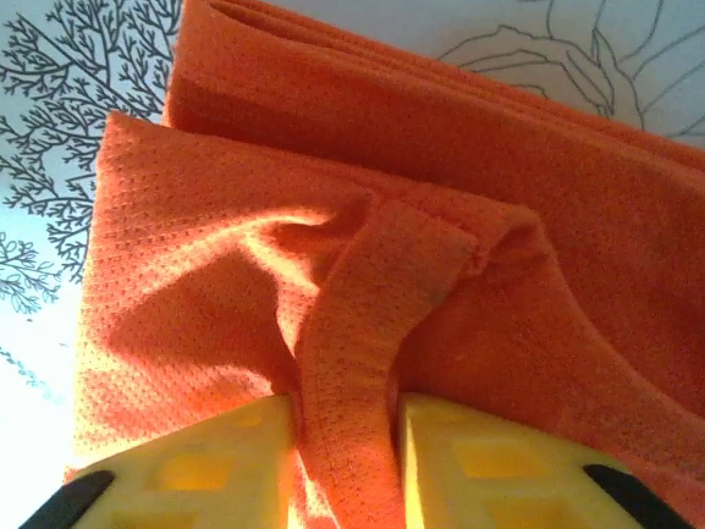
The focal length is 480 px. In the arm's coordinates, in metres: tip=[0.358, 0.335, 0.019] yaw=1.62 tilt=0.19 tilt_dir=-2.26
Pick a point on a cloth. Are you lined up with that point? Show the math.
Cloth: at (352, 222)
Where the gripper would land: (346, 417)
Offset right in the image: about 0.003 m
Offset up in the image: about 0.043 m
Image right, in the arm's axes = (cos(yaw), sin(yaw)) = (cos(1.62), sin(1.62)) = (-0.049, 0.999)
Image up, in the arm's axes = (-sin(yaw), cos(yaw)) = (-0.999, -0.049)
Move = offset right * image right + offset up * image up = 0.003 * (-0.049, 0.999) + 0.043 * (-0.999, -0.049) = (-0.043, 0.001) m
Target = tip + move = (0.358, 0.335) + (-0.043, 0.001) = (0.315, 0.336) m
Length of the move = sqrt((-0.043)^2 + 0.001^2) = 0.043 m
Lined up (within 0.02 m)? 0.043 >= 0.02, so no
